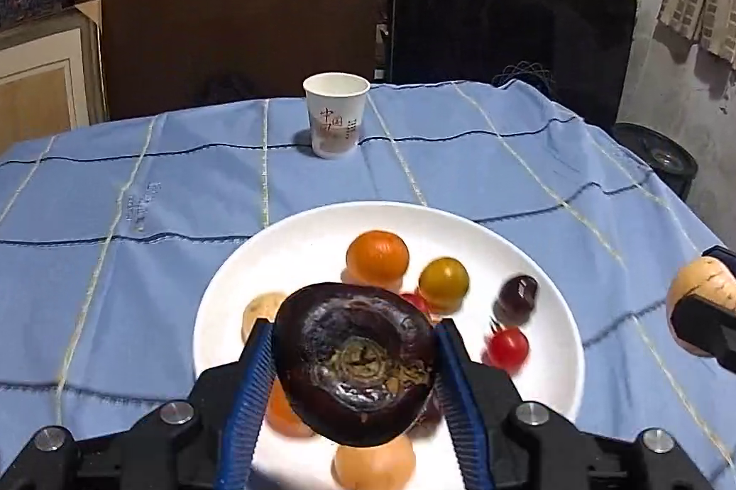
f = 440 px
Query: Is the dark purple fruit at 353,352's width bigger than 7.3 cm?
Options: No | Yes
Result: No
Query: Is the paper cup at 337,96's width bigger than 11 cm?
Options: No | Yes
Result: No
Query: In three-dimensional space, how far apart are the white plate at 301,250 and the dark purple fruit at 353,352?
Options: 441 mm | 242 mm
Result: 242 mm
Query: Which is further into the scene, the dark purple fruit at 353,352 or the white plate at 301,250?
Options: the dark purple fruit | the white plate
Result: the white plate
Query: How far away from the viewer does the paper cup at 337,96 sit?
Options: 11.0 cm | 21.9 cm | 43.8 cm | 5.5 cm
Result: 43.8 cm
